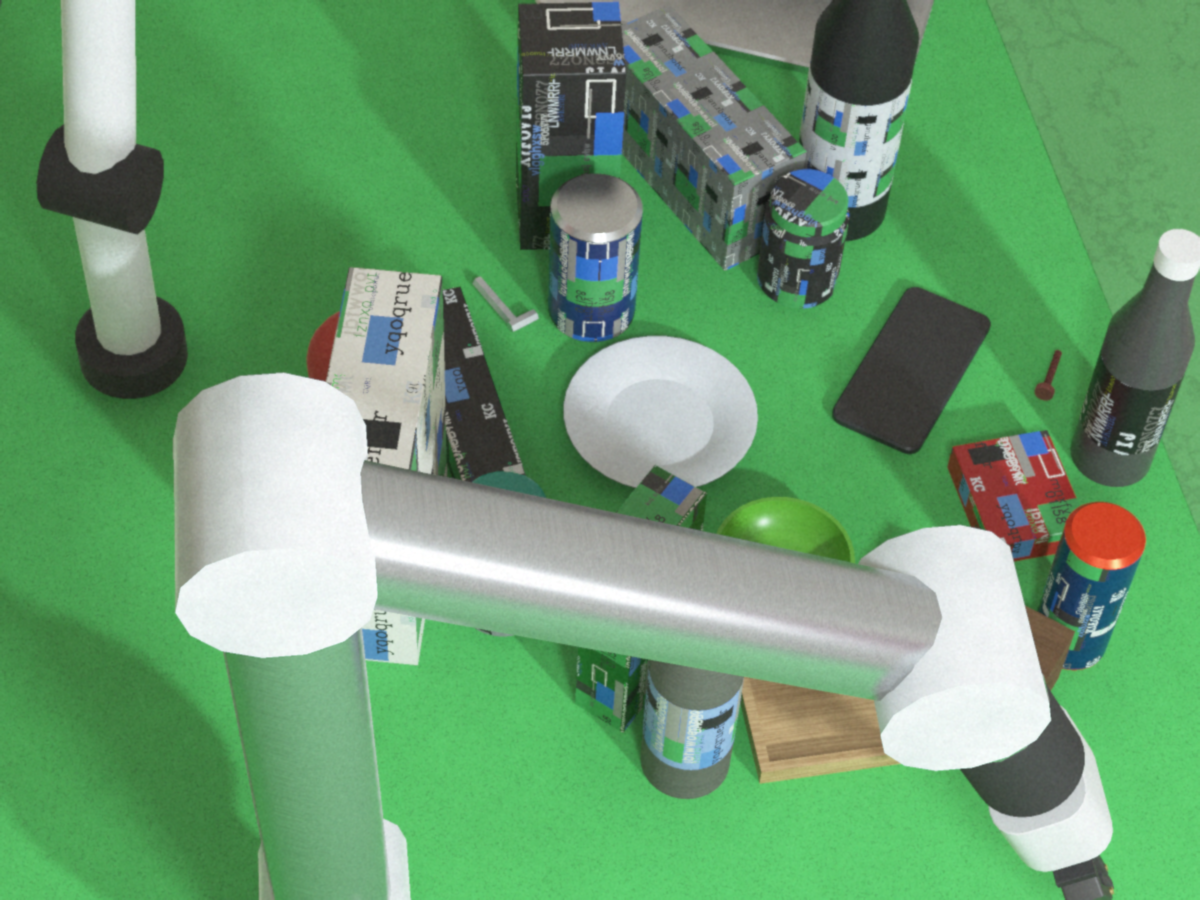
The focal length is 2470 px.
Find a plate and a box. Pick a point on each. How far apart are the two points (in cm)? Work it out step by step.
Plate: pixel (660, 411), depth ≈ 181.6 cm
Box: pixel (565, 104), depth ≈ 178.2 cm
Difference in the image plane ≈ 23.1 cm
Depth difference = 181.6 - 178.2 = 3.4 cm
Straight-line distance = sqrt(difference in the image plane^2 + depth difference^2) = sqrt(23.1^2 + 3.4^2) = 23.3 cm
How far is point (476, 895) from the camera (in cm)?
158.5
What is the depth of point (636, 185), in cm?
195.3
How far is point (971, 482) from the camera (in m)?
1.76
